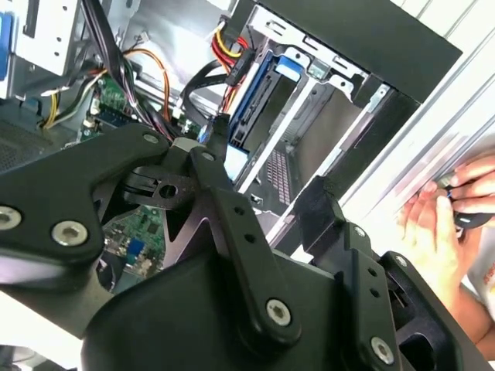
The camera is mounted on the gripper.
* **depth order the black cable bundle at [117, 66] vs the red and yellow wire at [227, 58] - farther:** the black cable bundle
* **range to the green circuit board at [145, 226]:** 46.3 centimeters
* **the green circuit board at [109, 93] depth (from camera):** 36.3 centimeters
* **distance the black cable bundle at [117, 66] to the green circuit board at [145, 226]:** 26.2 centimeters
